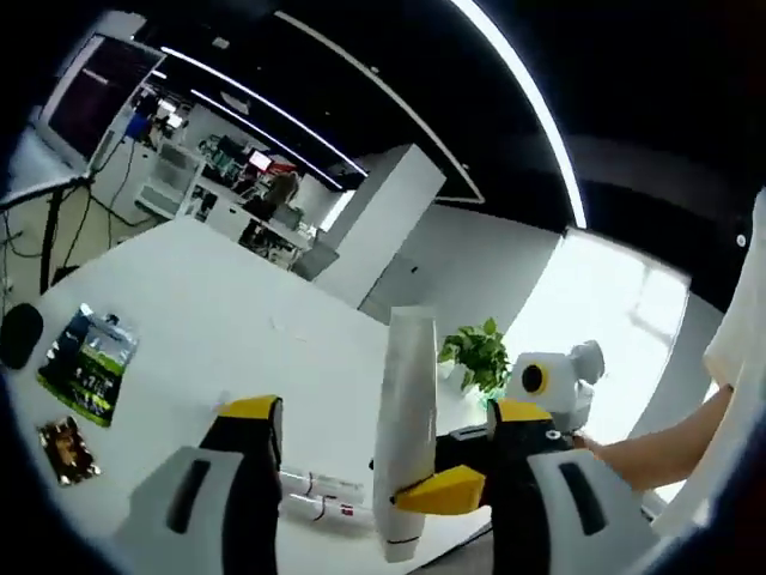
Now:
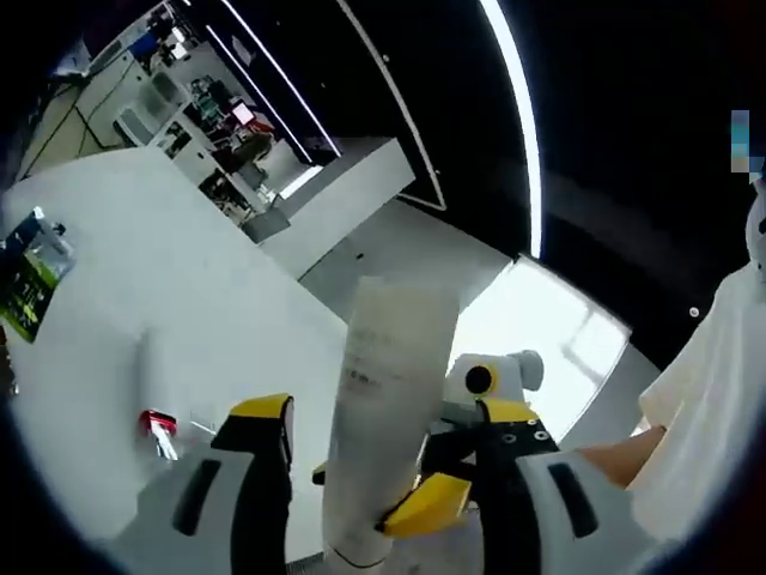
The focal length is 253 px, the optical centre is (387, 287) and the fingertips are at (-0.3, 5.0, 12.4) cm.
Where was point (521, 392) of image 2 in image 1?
[574, 385]
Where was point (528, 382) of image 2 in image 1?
[585, 374]
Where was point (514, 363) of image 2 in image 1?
[565, 358]
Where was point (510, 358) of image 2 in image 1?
[562, 353]
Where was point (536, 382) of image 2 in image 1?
[594, 373]
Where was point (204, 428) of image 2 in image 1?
[289, 475]
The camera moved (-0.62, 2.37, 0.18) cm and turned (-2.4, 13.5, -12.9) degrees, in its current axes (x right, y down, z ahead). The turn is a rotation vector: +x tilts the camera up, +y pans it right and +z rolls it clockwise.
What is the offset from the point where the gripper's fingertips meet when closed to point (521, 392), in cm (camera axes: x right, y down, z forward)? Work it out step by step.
In image 1: (574, 385)
Lens distortion: too large to triangulate
Depth ≈ 15.7 cm
Right of the camera ≈ 10.0 cm
Down from the camera ≈ 7.7 cm
From the fingertips = (right, down, depth) - fingertips = (10.0, 7.7, 15.7) - (-0.3, 5.0, 12.4) = (10.3, 2.7, 3.3) cm
Between the fingers? no
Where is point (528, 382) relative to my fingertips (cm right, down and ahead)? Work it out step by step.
In image 1: (585, 374)
Lens distortion: too large to triangulate
Depth ≈ 17.5 cm
Right of the camera ≈ 11.7 cm
Down from the camera ≈ 7.8 cm
From the fingertips = (right, down, depth) - fingertips = (11.7, 7.8, 17.5) - (-0.3, 5.0, 12.4) = (12.0, 2.8, 5.1) cm
Between the fingers? no
